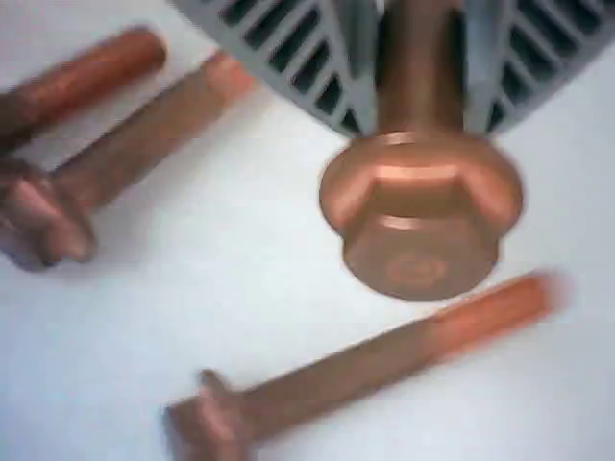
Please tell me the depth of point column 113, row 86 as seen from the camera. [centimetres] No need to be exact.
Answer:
17
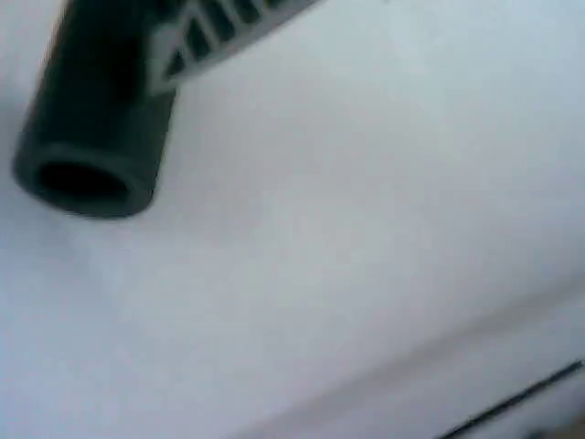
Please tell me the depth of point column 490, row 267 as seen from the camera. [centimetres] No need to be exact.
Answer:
16
